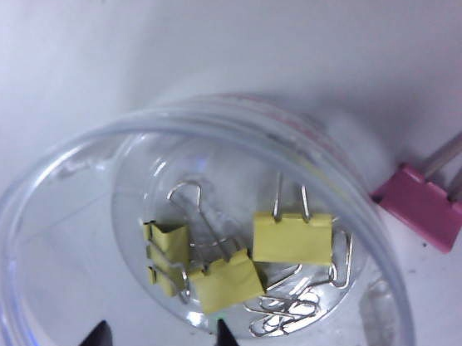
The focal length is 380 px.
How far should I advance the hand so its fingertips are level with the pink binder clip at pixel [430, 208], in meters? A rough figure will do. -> The pink binder clip at pixel [430, 208]: 0.04 m.
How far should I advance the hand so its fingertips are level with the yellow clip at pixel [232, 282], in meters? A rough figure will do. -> The yellow clip at pixel [232, 282]: 0.04 m.
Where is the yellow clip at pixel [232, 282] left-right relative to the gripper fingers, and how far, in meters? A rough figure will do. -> For the yellow clip at pixel [232, 282]: 0.02 m to the right.
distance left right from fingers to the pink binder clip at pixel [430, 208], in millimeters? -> Probably 79 mm to the right.
